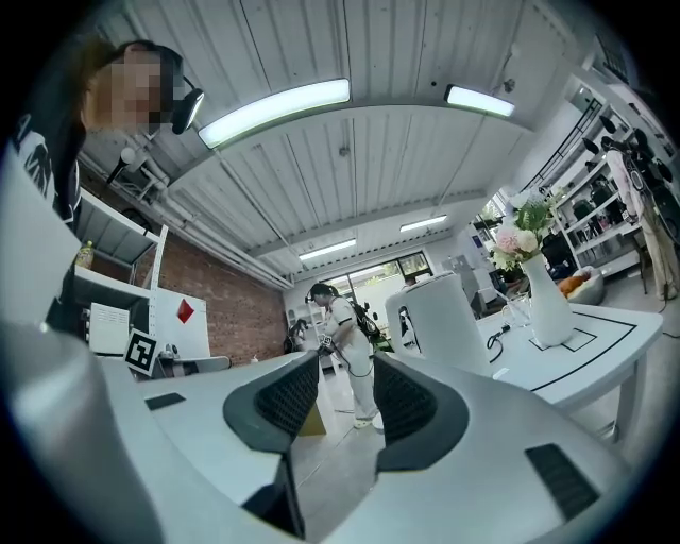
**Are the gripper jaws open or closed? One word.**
Open

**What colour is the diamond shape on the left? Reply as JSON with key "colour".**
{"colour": "red"}

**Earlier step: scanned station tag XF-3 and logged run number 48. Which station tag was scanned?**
Station tag XF-3

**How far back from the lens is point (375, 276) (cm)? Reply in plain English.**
The camera sees point (375, 276) at a depth of 468 centimetres.

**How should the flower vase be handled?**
Gently, keeping it upright

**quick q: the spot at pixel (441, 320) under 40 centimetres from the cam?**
yes

